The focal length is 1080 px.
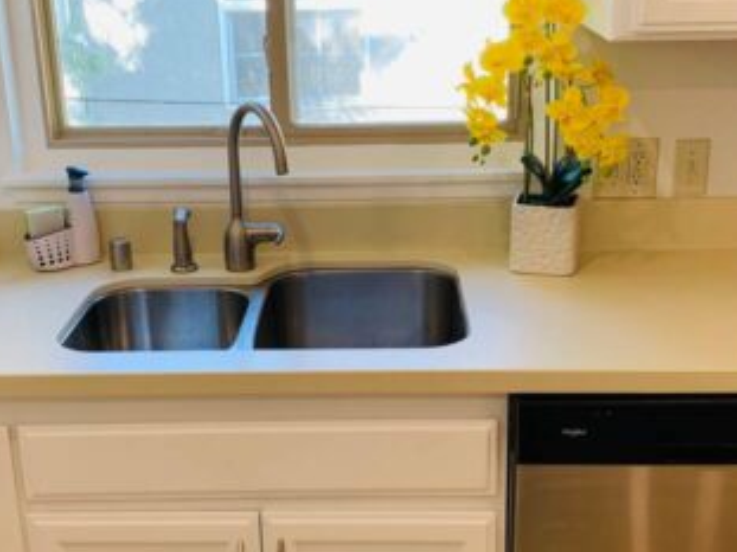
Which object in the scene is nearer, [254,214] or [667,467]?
[667,467]

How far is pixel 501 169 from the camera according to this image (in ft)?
7.18

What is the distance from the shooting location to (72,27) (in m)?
2.18

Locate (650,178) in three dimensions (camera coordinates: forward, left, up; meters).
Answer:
(2.16, -0.56, 0.19)

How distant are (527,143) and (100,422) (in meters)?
1.00

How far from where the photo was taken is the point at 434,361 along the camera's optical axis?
1667mm

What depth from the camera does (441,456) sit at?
1705mm

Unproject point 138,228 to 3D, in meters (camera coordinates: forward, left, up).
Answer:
(2.20, 0.47, 0.10)

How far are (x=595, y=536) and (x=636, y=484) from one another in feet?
0.37

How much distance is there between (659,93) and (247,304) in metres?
0.90

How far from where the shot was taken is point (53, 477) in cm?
172

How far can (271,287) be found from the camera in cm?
212

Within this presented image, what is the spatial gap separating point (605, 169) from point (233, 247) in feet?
2.43

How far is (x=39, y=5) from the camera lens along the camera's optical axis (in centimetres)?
213

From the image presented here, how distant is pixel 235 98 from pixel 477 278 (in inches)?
24.5

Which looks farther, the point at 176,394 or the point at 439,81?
the point at 439,81

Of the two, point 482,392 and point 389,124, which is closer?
point 482,392

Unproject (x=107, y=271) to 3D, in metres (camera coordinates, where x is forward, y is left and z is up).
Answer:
(2.13, 0.51, 0.01)

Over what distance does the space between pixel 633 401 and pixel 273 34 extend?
1.03m

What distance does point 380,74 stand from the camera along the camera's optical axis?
221 cm

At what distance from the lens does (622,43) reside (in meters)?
2.09
